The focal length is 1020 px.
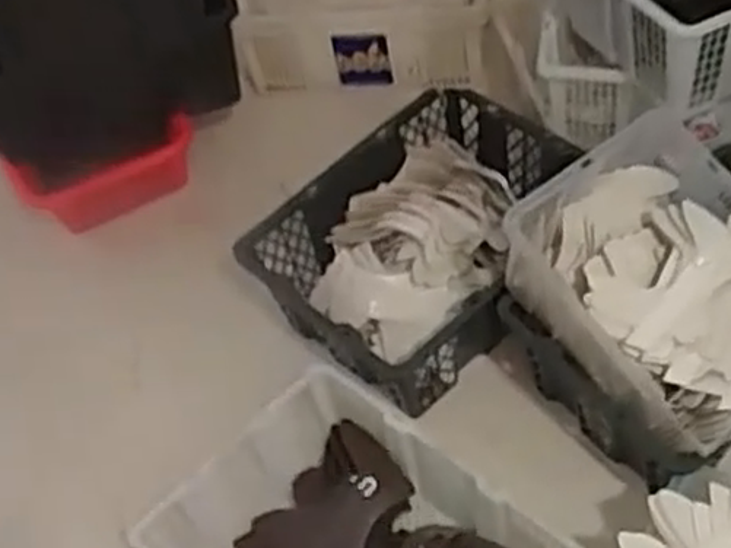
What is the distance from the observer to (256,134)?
2.14 m

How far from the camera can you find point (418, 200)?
5.417 ft

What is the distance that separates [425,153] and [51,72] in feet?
1.96

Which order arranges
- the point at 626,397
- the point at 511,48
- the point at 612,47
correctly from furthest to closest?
1. the point at 511,48
2. the point at 612,47
3. the point at 626,397

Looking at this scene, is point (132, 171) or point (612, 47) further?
point (132, 171)

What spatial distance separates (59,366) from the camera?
7.568 feet

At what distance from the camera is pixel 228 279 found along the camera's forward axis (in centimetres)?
199.0

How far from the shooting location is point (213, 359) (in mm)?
1999

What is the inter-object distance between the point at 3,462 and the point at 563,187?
1450mm

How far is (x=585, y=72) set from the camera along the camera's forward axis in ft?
4.92

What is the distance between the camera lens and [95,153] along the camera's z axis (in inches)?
74.43

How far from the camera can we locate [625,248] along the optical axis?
4.282 feet

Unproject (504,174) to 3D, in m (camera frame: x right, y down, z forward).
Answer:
(0.233, -0.165, 1.698)

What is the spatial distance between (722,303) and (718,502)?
0.794 feet

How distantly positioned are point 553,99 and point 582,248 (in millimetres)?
312

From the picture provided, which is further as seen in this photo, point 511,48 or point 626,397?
point 511,48

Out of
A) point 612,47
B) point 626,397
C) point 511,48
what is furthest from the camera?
point 511,48

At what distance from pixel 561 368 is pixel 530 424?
146 millimetres

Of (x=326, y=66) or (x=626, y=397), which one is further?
(x=326, y=66)

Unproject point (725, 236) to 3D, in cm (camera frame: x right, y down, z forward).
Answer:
(44.3, -4.7, 121.7)

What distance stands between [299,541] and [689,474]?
0.52 meters

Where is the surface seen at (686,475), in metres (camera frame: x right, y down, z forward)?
(0.394, 0.246, 1.193)

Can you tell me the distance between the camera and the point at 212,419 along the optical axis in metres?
1.98
